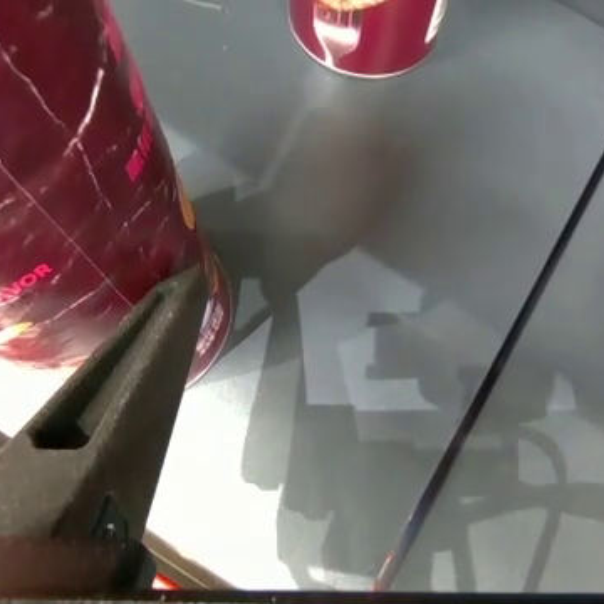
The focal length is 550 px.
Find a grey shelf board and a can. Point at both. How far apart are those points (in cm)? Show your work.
Grey shelf board: at (408, 177), depth ≈ 24.1 cm
Can: at (368, 39), depth ≈ 23.2 cm
Gap in the image plane ≈ 5.9 cm
Depth gap = 24.1 - 23.2 = 0.9 cm
Straight-line distance = √(gap in the image plane² + depth gap²) = √(5.9² + 0.9²) = 6.0 cm
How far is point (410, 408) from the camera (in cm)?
20.5
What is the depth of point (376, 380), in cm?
20.7
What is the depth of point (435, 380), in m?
0.21
